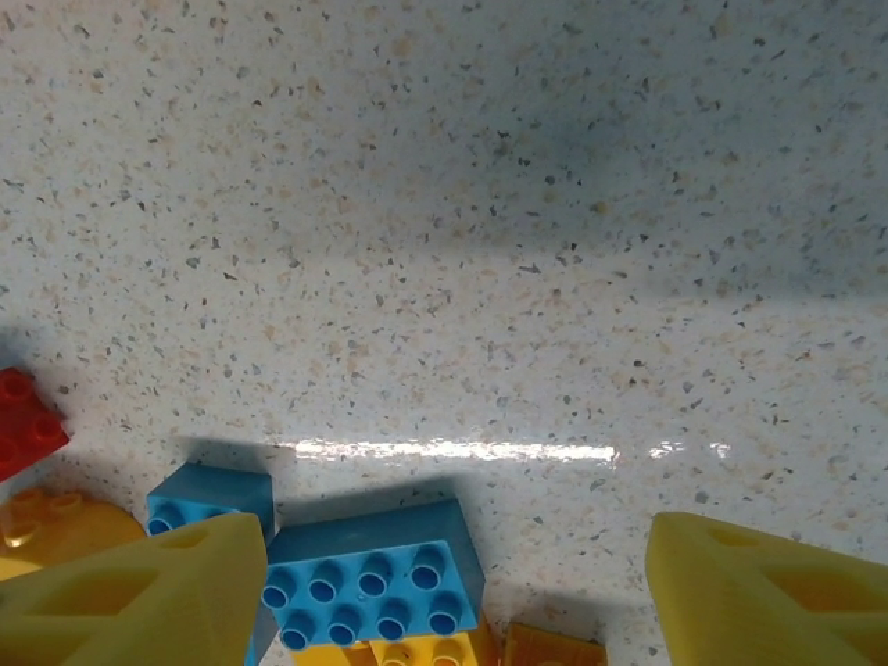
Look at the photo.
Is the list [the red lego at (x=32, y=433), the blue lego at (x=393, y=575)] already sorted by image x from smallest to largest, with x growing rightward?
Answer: yes
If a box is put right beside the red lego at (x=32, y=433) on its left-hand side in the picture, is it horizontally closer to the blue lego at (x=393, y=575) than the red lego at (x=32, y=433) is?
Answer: no
